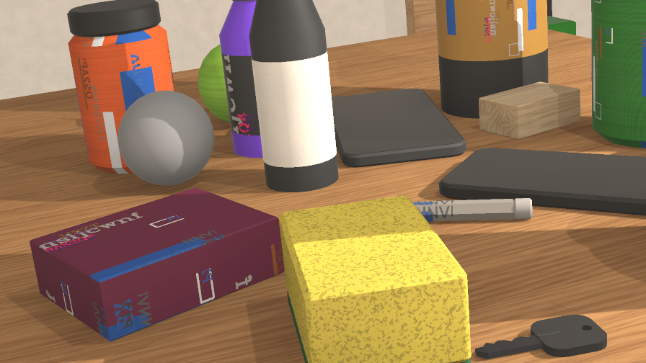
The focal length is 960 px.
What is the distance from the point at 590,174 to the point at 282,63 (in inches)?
6.85

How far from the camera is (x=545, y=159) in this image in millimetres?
533

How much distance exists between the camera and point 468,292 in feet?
1.315

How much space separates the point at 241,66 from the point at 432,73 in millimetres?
253

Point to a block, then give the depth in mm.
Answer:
[529,109], 600 mm

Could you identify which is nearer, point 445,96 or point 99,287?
point 99,287

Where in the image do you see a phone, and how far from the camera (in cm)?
(392, 129), 62.1 cm

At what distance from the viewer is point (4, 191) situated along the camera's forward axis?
59.9 cm

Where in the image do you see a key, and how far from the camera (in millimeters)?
(552, 338), 350 millimeters

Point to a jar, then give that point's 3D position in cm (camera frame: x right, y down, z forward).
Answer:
[115, 69], at (-12.6, -6.8, 58.3)

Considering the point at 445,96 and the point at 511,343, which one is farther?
the point at 445,96

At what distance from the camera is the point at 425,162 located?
57.5 centimetres

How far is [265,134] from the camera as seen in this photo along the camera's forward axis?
0.542 meters

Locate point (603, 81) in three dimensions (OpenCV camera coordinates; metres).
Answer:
(0.165, -0.059, 0.564)

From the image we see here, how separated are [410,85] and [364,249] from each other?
1.439ft

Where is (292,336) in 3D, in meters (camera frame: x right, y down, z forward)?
(-0.012, 0.061, 0.377)

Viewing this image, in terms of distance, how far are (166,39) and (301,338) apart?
0.306m

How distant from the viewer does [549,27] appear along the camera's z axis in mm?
2139

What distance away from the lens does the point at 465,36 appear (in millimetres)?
643

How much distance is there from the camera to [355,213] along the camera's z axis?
1.265 ft
